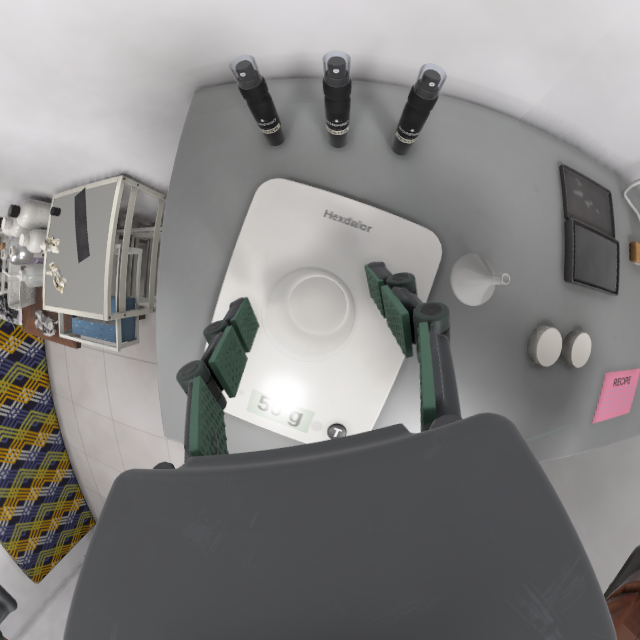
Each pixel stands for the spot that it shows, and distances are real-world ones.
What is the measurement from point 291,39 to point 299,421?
35.7 cm

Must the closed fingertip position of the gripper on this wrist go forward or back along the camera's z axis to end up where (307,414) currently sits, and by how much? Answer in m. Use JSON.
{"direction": "forward", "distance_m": 0.067}

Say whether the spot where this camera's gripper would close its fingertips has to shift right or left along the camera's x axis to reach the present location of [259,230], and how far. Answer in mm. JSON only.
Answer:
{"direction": "left", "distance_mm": 45}

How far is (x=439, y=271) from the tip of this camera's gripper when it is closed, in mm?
136

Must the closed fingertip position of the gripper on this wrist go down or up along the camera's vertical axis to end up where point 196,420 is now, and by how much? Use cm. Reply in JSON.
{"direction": "down", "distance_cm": 4.3}

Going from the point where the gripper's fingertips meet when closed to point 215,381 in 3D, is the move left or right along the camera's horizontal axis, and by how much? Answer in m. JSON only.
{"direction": "left", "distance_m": 0.047}

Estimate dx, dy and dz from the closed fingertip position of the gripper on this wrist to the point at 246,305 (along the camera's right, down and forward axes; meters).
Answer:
(-0.042, -0.002, 0.008)

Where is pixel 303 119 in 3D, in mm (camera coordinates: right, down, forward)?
(-16, -198, 222)

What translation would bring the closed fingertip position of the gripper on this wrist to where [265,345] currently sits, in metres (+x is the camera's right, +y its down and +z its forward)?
(-0.040, 0.029, 0.062)

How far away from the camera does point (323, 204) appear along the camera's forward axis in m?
0.215

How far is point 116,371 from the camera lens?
1.130 metres

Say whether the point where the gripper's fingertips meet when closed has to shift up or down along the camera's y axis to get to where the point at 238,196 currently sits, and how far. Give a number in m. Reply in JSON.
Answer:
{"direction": "up", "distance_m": 0.109}

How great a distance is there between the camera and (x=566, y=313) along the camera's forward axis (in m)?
0.226

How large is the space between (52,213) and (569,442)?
3.760 ft

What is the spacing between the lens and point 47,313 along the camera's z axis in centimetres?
64.8

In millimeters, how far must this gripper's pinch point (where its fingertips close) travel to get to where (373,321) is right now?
74

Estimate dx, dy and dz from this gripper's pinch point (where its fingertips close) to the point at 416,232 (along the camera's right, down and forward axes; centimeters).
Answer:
(8.7, -6.5, 4.3)

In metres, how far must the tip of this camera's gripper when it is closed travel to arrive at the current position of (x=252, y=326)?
0.041

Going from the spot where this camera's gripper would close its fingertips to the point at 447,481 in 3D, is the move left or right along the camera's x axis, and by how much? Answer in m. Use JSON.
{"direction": "right", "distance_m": 0.026}

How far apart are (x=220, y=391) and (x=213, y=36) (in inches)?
11.80
